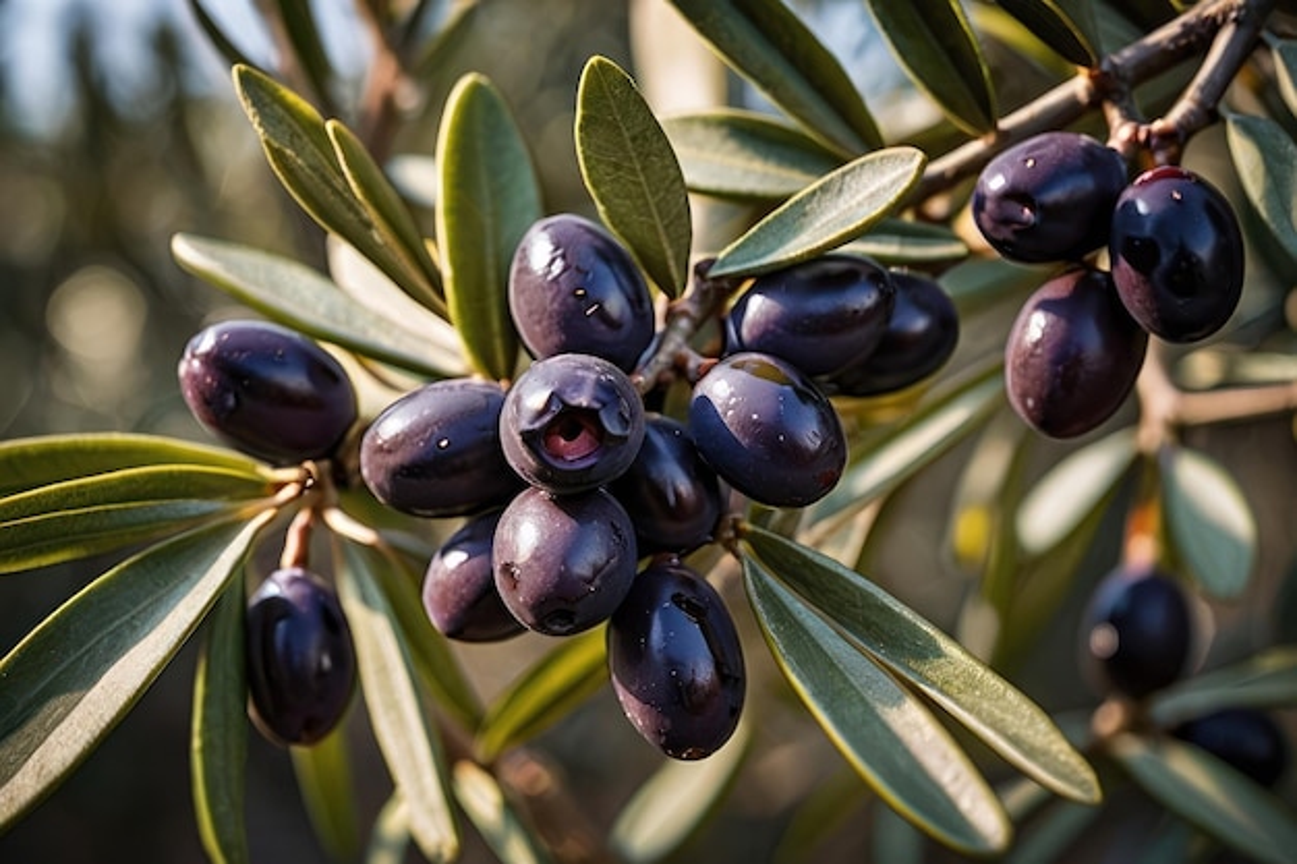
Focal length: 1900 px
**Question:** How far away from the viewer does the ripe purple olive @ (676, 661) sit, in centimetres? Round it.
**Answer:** 21 cm

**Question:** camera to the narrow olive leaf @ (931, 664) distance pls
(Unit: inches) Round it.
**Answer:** 8 in

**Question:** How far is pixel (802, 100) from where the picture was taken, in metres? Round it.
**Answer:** 0.25 m

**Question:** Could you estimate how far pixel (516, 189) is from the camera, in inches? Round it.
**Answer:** 10 in

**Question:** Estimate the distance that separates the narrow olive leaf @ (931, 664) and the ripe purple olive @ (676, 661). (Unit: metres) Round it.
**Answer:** 0.03 m

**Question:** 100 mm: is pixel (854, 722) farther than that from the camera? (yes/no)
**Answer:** yes

